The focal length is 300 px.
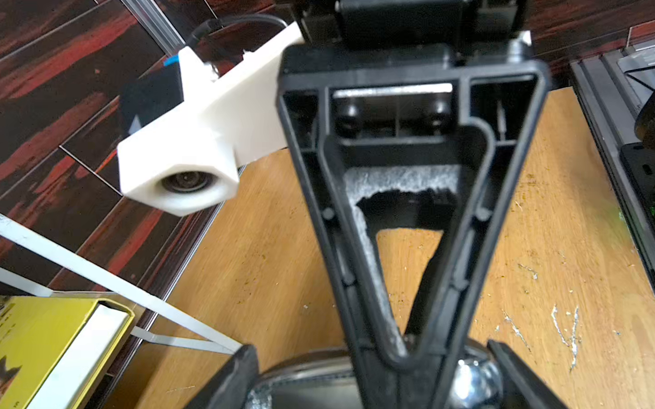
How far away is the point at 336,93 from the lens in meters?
0.072

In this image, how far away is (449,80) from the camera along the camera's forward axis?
64 millimetres

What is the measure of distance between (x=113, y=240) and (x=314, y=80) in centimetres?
61.4

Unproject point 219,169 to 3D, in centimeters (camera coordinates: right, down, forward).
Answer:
(-4.1, -1.3, 12.5)

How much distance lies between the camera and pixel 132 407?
479 millimetres

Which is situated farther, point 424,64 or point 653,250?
point 653,250

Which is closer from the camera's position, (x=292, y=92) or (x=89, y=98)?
(x=292, y=92)

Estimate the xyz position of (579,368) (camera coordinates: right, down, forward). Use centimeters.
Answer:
(22.5, 13.8, 25.2)

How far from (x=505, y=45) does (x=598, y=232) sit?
0.356 meters

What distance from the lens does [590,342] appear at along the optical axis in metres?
0.258

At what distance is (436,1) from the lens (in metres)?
0.061

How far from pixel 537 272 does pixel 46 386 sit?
0.448 metres

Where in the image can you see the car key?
[310,400]

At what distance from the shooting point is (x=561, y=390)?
250 millimetres

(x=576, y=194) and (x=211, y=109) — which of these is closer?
(x=211, y=109)

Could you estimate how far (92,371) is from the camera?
0.297 meters

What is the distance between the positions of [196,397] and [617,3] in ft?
2.065

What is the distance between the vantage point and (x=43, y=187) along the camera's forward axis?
1.637 ft
